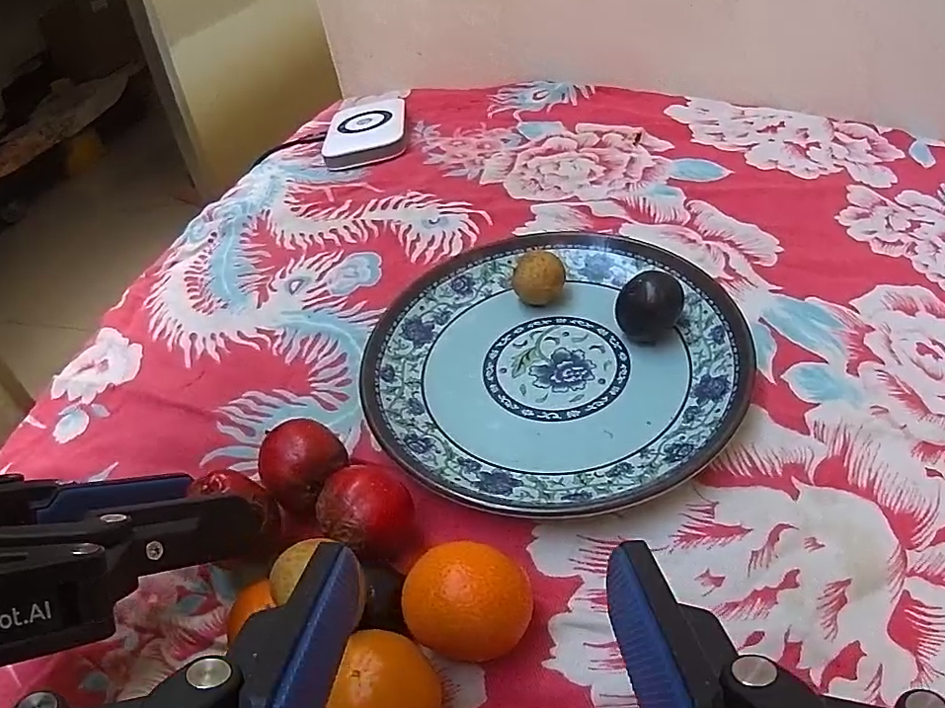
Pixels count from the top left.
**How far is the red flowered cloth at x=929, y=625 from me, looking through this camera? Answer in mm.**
That's 142 mm.

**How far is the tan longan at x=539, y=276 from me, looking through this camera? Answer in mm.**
That's 247 mm.

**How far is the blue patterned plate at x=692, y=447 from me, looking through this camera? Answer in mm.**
That's 191 mm.

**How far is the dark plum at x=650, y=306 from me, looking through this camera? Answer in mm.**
That's 222 mm.

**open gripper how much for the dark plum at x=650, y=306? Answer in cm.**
That'd be about 2.5 cm.

